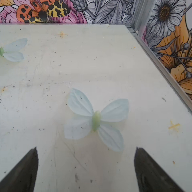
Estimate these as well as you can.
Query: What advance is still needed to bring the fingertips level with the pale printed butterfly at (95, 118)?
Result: ~3.8in
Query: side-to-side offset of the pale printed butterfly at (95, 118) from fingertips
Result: right 0.6in
